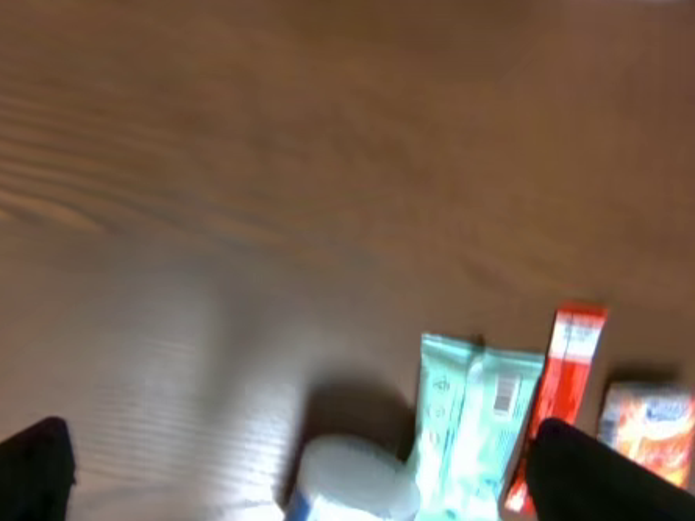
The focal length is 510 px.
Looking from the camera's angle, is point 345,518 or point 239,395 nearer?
point 345,518

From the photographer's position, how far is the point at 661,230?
0.366 metres

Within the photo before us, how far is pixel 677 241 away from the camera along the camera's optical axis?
14.53 inches

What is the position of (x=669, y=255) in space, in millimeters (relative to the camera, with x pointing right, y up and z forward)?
(221, 4, 370)

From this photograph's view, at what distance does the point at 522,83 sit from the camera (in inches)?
13.32

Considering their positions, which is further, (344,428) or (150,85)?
(344,428)

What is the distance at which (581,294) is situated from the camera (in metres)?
0.369

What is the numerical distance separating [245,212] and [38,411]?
20.7 centimetres

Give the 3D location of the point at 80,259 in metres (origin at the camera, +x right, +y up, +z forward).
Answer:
(-0.180, 0.001, 0.325)

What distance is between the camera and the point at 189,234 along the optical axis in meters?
0.331

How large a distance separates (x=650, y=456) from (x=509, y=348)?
0.380 ft

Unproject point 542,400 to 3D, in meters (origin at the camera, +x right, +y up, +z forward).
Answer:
(0.138, -0.099, 0.373)

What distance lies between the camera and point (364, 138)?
0.333 m

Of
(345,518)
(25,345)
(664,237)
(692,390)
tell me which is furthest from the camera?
(692,390)

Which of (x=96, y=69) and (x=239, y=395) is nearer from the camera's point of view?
(x=96, y=69)

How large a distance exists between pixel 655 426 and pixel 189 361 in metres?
0.318

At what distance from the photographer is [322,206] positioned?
338mm

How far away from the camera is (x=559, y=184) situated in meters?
0.353

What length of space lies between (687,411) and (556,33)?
264 millimetres

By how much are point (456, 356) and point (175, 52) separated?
0.274m

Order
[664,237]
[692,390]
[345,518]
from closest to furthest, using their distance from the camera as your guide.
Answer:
[345,518] < [664,237] < [692,390]

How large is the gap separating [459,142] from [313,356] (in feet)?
0.573

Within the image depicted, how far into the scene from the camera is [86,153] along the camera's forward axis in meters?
0.314
